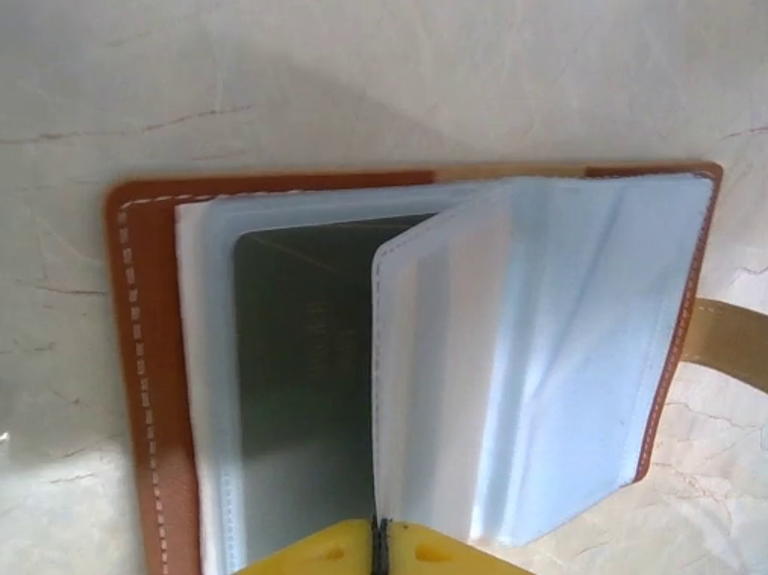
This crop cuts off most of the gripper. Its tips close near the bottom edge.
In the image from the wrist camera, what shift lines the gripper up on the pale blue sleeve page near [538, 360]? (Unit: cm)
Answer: 3.9 centimetres to the right; 0.1 centimetres up.
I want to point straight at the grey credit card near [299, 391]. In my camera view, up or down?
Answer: Up.
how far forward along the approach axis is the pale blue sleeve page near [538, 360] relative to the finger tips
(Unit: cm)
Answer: About 6.1 centimetres.
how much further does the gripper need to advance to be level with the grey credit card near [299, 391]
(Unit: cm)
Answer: About 3.1 centimetres.
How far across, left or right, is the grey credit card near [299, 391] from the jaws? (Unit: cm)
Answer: 1.6 centimetres to the left.
